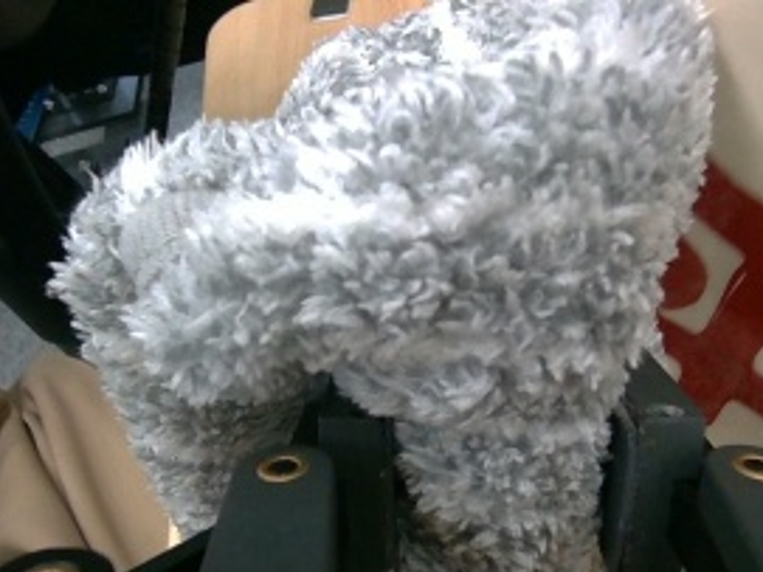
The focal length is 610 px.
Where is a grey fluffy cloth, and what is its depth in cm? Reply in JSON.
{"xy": [409, 238], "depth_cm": 6.3}
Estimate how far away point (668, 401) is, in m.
0.077
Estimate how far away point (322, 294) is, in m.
0.066
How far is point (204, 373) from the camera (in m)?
0.073
